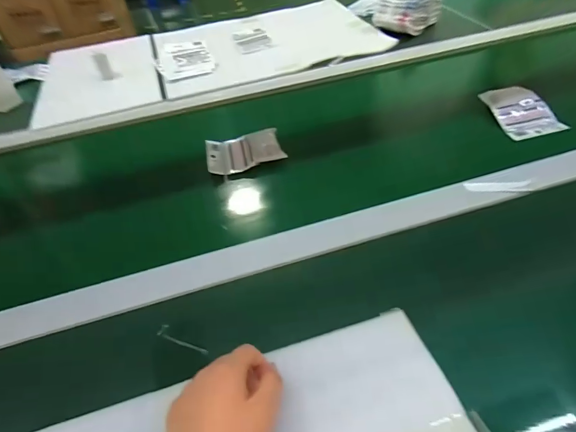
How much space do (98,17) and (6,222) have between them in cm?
157.6

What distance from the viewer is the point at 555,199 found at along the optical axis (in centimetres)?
56.0

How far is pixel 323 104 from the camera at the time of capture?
0.749 m

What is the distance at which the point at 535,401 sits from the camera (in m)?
0.544

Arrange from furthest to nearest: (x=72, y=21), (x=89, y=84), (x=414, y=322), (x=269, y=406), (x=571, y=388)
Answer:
(x=72, y=21) > (x=89, y=84) > (x=414, y=322) > (x=571, y=388) > (x=269, y=406)

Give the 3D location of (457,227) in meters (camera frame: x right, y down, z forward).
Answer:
(0.298, 0.021, 0.657)

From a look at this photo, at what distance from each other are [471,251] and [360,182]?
23.6 centimetres

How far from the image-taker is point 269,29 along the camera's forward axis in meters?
1.023

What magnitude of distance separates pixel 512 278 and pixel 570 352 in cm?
12.4

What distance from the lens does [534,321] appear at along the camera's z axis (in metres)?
0.571

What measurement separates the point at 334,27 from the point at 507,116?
0.524 metres

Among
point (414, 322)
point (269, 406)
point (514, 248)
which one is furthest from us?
point (414, 322)

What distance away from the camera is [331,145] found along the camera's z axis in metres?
0.752

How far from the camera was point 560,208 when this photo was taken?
556 mm

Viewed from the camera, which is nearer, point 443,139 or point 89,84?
point 443,139

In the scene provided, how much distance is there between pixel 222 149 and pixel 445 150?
0.408m

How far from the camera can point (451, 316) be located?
644mm

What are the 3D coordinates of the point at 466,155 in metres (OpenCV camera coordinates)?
(0.318, -0.109, 0.666)

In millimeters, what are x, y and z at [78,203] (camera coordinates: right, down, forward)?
(-743, -44, 1326)

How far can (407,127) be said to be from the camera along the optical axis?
28.41 inches

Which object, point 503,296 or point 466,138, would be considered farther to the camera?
point 466,138

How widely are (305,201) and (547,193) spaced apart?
1.312ft

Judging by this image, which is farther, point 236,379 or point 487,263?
point 487,263
